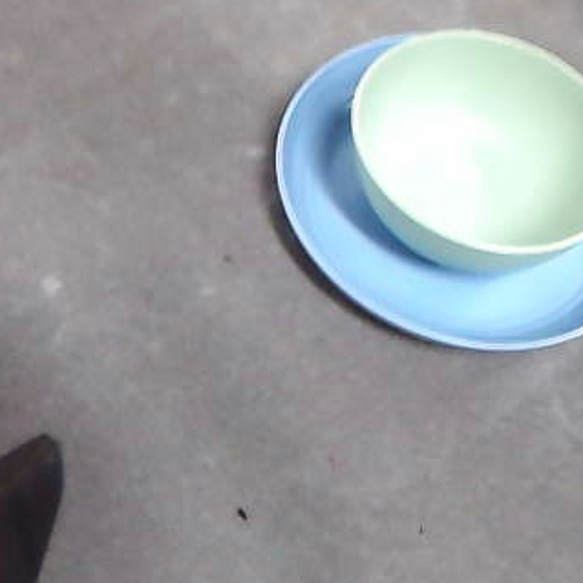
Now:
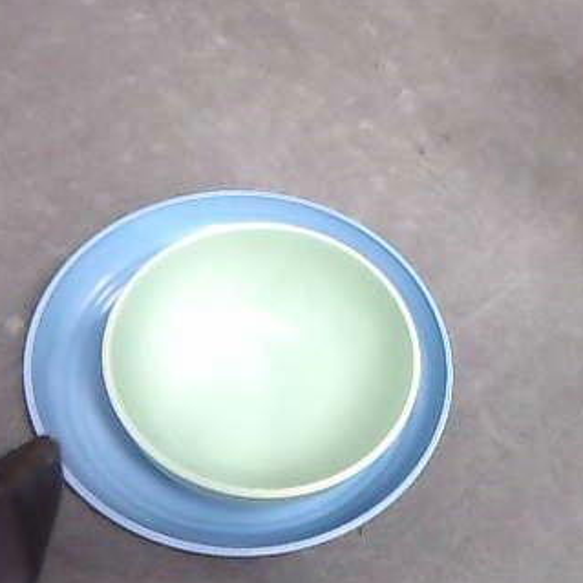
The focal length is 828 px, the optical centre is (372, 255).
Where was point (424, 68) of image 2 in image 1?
[496, 4]
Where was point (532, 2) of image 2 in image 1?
out of view
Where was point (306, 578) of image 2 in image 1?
[363, 579]
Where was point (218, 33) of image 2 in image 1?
out of view
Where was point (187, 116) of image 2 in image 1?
[236, 52]
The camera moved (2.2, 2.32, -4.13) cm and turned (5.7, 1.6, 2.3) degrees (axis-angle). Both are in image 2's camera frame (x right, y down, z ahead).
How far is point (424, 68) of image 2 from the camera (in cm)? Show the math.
In image 1: (496, 4)
Lens distortion: small
Corrected for the turn = (496, 4) rotated by (-5.7, -1.6, -2.3) degrees = (461, 88)
Disparity in x = 461 - 424 = 37 px
Pixels from centre = 461 - 372 = 89 px
Depth = (focal length * move right - pixels from centre * move ahead) / disparity = (828 * 2.2 - 89 * (-4.13)) / 37 = (1821.6 - (-367.57)) / 37 = 2189.17 / 37 = 59.2 cm
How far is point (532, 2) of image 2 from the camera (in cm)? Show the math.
In image 1: out of view, so can't triangulate
Estimated depth: about 67.9 cm
